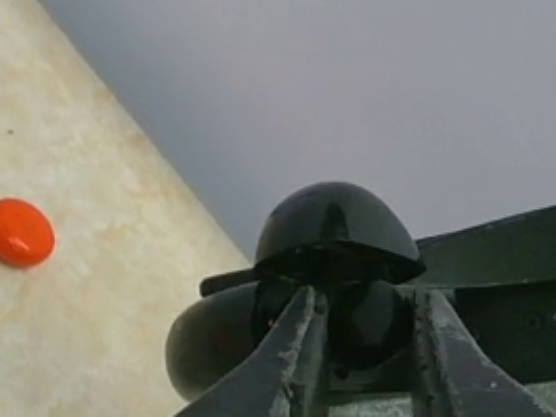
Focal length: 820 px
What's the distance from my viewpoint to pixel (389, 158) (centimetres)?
Roughly 78.1 centimetres from the viewpoint.

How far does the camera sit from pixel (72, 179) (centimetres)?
The depth is 65.9 centimetres.

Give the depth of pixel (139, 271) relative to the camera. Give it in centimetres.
It's roughly 65.2 centimetres from the lens.

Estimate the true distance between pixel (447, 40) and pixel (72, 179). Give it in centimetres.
It's about 34.9 centimetres.

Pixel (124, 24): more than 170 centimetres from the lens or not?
no

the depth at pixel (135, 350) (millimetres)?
Somewhere near 591 millimetres.

